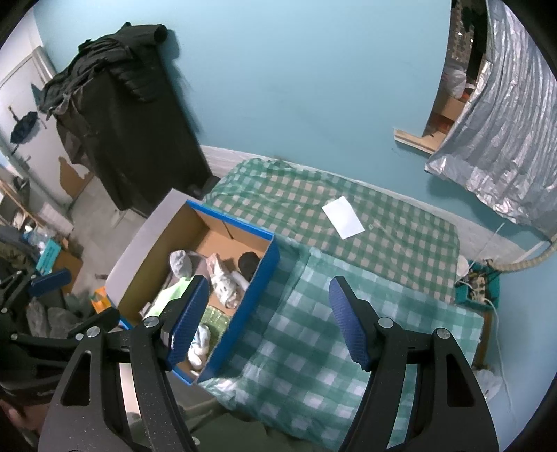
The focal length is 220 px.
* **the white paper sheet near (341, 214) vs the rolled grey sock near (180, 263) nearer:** The rolled grey sock
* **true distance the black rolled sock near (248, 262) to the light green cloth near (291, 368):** 24 centimetres
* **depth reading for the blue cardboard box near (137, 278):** 38 centimetres
